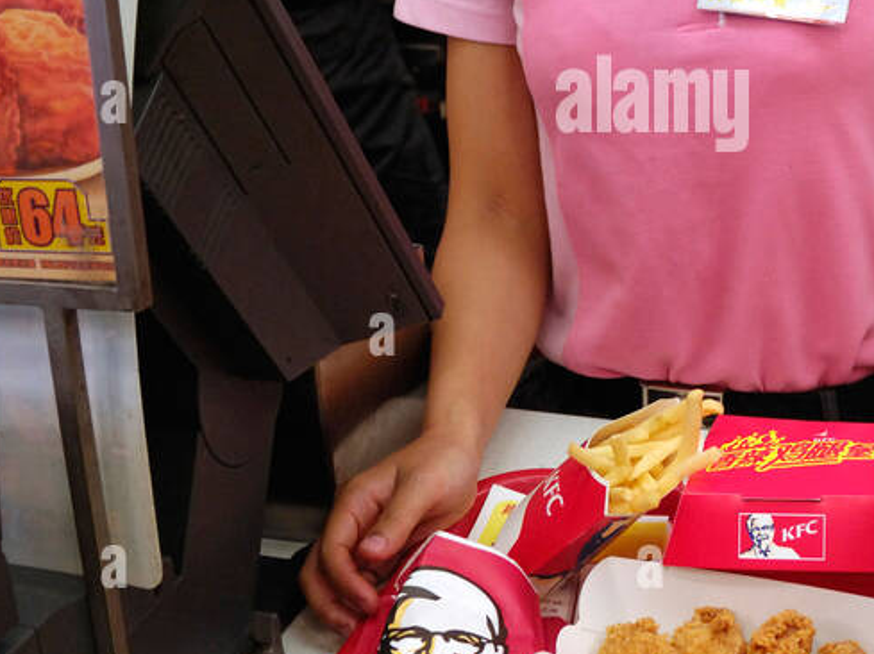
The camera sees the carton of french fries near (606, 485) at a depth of 44.6 in.
